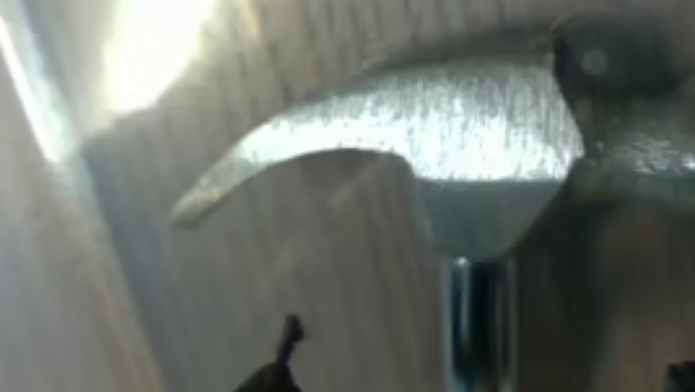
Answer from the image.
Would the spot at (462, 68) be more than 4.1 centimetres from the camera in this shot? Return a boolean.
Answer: True
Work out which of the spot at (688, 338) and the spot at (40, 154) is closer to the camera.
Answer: The spot at (688, 338)
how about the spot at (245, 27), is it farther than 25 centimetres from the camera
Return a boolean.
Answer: False
